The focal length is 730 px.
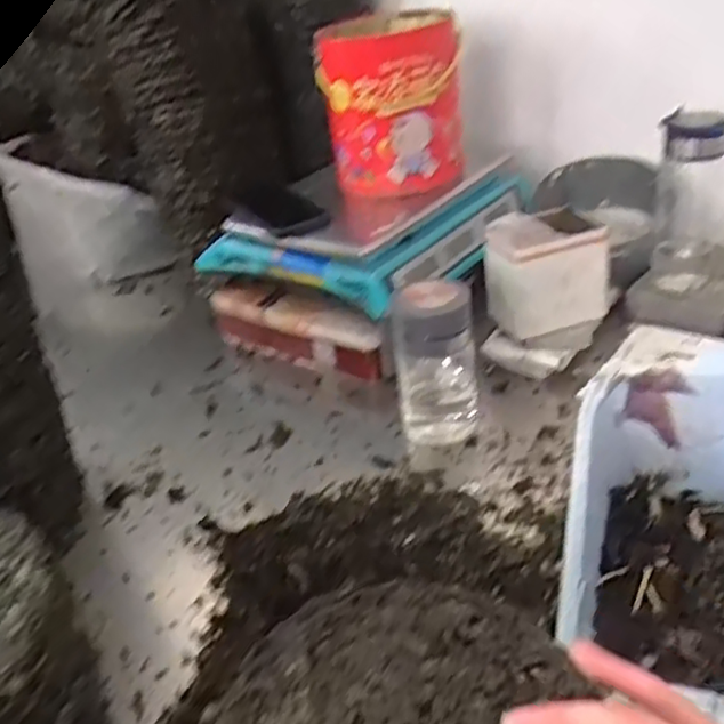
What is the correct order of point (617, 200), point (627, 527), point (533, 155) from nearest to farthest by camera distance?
point (627, 527) → point (617, 200) → point (533, 155)

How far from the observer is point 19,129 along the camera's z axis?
140.5cm

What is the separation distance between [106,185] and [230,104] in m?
0.297

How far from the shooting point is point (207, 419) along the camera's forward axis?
862mm

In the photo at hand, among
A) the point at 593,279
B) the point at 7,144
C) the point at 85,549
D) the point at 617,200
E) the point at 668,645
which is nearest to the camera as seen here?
the point at 668,645

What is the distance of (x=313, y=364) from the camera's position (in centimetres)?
95.4

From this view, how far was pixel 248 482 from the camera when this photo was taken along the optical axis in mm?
761

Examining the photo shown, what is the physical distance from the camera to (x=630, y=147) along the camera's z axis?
3.598ft

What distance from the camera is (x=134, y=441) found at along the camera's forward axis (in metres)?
0.854

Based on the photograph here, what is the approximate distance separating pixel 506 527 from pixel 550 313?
0.925ft

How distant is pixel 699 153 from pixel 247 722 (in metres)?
0.784

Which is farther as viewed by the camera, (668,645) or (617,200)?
(617,200)

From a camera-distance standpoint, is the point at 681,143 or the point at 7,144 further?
the point at 7,144

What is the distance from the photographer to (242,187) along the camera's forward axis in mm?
1122

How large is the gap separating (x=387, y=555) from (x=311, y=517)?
92mm

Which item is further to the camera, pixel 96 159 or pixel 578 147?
pixel 96 159

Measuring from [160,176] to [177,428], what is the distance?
1.433ft

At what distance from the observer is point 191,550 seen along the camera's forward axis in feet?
2.246

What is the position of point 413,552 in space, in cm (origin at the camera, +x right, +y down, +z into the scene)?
(4.6, 16.9, 65.1)

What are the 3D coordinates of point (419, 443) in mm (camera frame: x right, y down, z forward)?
(62, 88, 789)

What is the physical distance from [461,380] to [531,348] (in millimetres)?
116

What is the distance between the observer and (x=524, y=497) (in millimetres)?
695

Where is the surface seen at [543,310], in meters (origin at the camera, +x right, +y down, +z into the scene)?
(0.207, -0.060, 0.838)
